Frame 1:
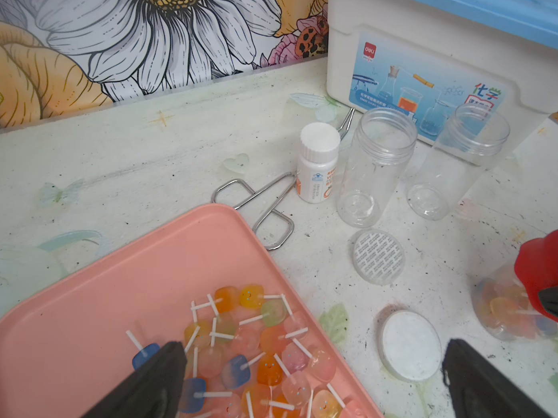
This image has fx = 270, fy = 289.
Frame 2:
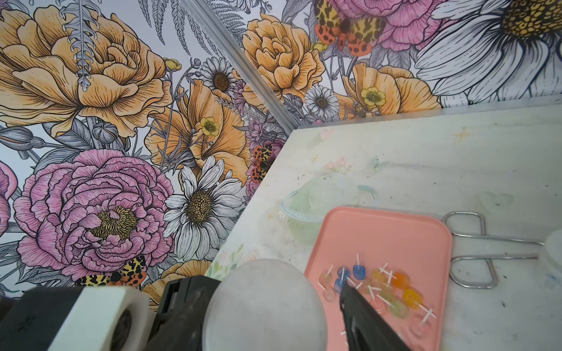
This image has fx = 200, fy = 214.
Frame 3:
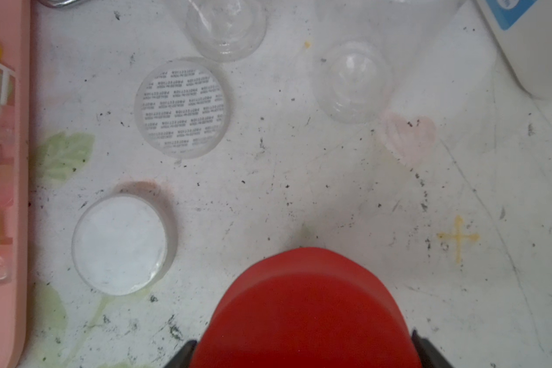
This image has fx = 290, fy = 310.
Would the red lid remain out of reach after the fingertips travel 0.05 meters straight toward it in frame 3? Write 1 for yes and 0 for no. 0
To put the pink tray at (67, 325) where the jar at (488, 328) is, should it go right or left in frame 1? right
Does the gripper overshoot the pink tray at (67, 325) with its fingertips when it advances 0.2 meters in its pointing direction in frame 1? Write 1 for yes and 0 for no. 1
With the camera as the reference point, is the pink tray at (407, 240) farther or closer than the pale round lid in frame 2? farther
